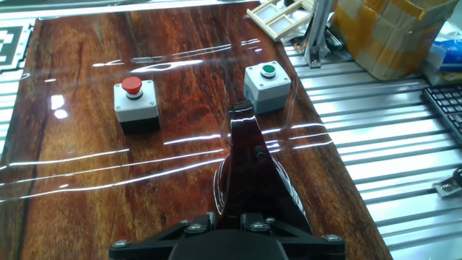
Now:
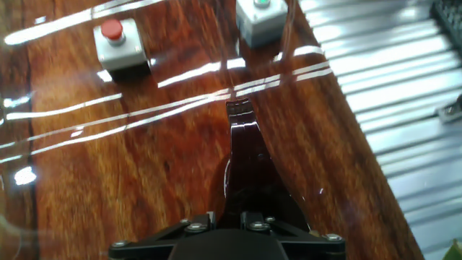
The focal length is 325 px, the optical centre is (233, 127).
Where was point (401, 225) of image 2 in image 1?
out of view
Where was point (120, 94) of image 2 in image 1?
[128, 149]
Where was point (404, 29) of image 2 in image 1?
[397, 111]
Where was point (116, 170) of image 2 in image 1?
[112, 218]
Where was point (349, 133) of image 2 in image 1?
[349, 200]
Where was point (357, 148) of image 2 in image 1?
[358, 216]
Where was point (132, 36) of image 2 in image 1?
[149, 93]
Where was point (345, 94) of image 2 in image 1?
[344, 163]
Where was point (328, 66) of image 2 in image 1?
[328, 137]
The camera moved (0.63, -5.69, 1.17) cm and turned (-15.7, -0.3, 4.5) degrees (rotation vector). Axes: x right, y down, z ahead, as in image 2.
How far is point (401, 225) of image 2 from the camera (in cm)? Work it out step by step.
In image 1: out of view, so can't triangulate
Estimated depth: about 50.0 cm
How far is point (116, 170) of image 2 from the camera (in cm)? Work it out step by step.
In image 1: (112, 218)
Lens distortion: small
Corrected for the turn = (112, 218) rotated by (15.7, 0.3, -4.5) degrees = (123, 135)
Disparity in y = 135 - 170 = -35 px
Pixels from centre = 135 - 127 = 8 px
Depth = (focal length * move down - pixels from centre * move ahead) / disparity = (325 * (-5.69) - 8 * 1.17) / (-35) = (-1849.25 - 9.36) / (-35) = -1858.61 / (-35) = 53.1 cm
